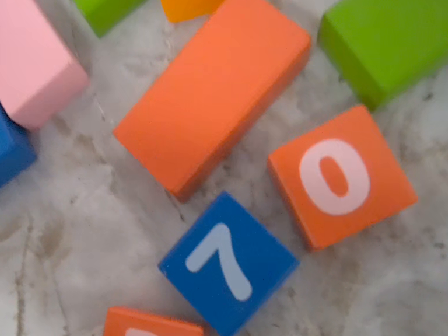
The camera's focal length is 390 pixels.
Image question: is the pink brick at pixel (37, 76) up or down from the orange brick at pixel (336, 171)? up
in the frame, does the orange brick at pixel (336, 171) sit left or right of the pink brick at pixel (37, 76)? right
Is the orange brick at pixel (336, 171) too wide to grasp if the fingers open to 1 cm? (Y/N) Y
